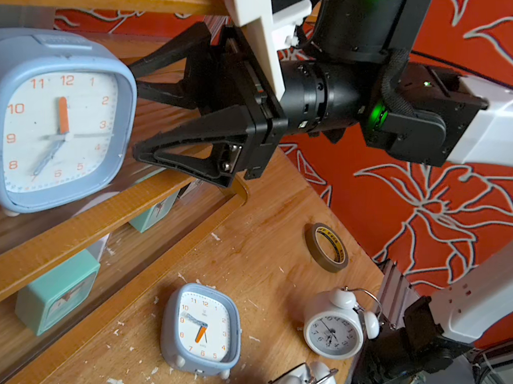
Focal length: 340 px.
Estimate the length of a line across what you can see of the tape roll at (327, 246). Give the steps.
True size ≈ 9.9 cm
Edges: (313, 224), (339, 271)
Size in the image = sqrt((339 - 313)^2 + (271 - 224)^2) = 54 px
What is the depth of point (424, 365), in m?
0.518
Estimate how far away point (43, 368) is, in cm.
29.2
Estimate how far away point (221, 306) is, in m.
0.433
